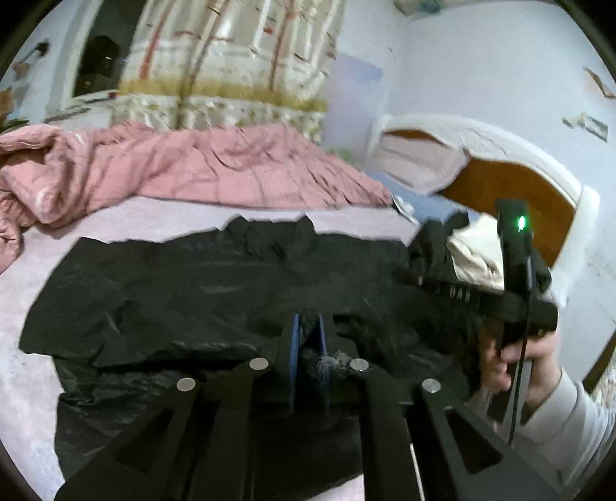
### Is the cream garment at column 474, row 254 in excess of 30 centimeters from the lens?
Yes.

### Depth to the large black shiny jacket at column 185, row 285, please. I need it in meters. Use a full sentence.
The large black shiny jacket at column 185, row 285 is at a depth of 0.257 meters.

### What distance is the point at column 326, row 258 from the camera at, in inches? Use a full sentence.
The point at column 326, row 258 lies at roughly 15.5 inches from the camera.

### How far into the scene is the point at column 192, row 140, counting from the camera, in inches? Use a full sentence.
Looking through the camera, the point at column 192, row 140 is about 23.3 inches away.

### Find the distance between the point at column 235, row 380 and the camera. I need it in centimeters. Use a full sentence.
The distance from the camera to the point at column 235, row 380 is 6.9 centimeters.

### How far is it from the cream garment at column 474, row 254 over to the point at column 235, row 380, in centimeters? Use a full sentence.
A string stretched from the cream garment at column 474, row 254 to the point at column 235, row 380 would measure 59.2 centimeters.

